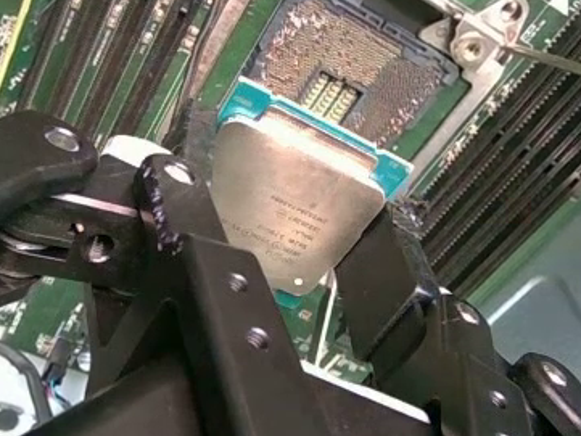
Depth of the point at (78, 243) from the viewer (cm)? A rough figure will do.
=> Its depth is about 10 centimetres.
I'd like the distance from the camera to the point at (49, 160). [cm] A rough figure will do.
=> The point at (49, 160) sits about 9 centimetres away.
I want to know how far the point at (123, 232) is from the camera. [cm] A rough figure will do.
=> It's roughly 10 centimetres from the lens.
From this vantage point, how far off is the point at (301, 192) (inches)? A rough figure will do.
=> About 6 inches from the camera.
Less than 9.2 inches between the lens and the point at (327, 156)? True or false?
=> True
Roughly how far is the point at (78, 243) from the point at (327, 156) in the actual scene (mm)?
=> Best guess: 59 millimetres.
